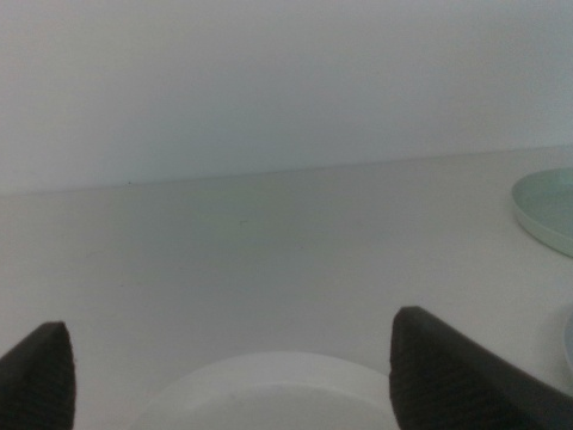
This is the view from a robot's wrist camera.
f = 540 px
fingertips to the white bowl at (266, 394): 2.7 centimetres right, 15.7 centimetres down, 17.9 centimetres forward
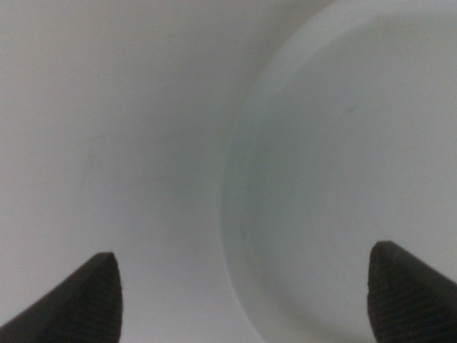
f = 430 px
fingertips to the white bowl at (387, 171): 6.6 centimetres right, 0.1 centimetres up, 8.3 centimetres forward
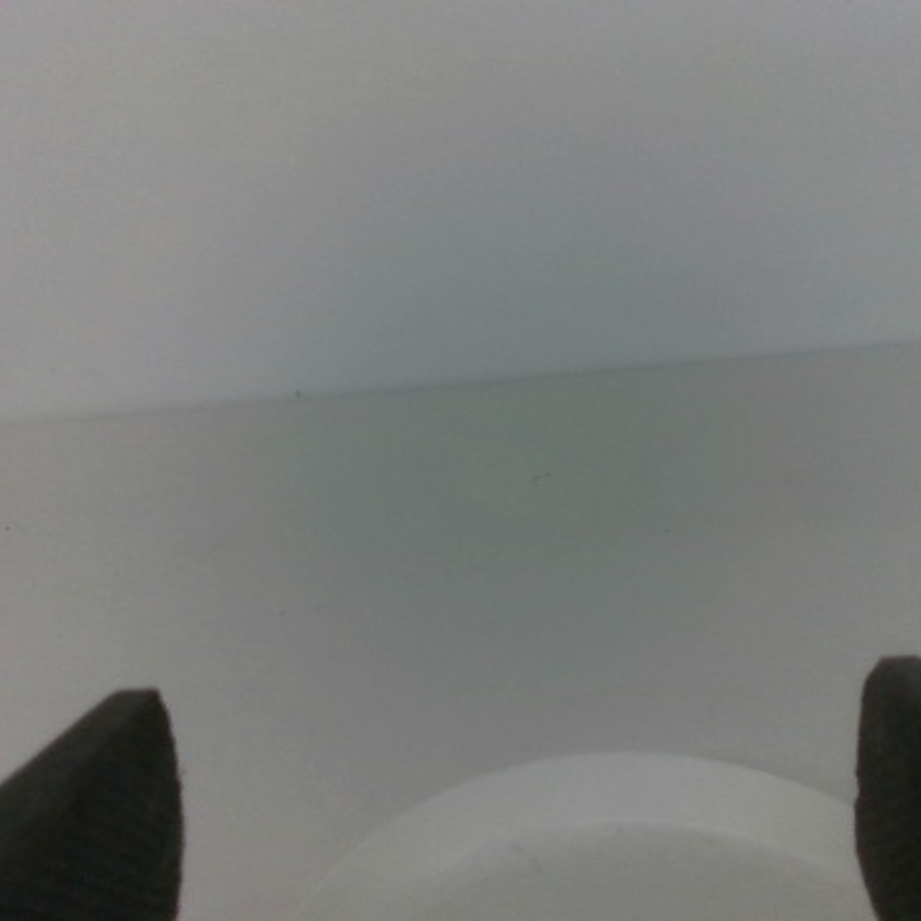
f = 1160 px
fingertips to the white bowl at (594, 832): 2.8 centimetres right, 15.6 centimetres down, 18.4 centimetres forward
